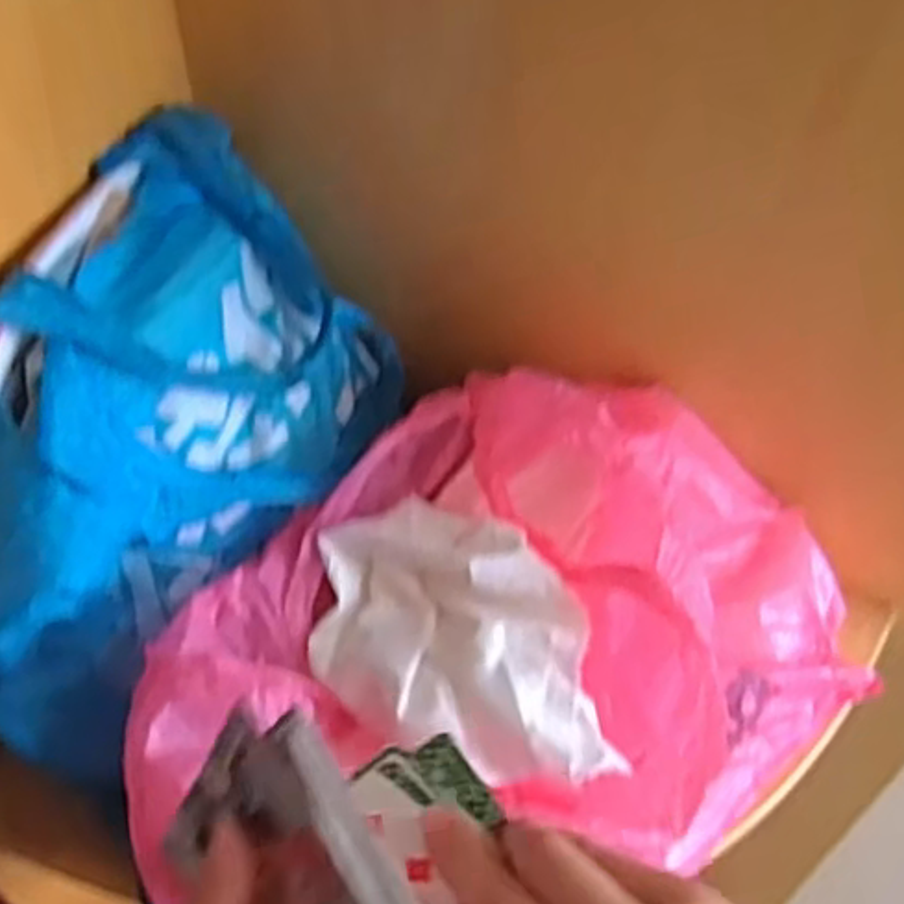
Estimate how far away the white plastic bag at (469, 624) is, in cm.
62.7
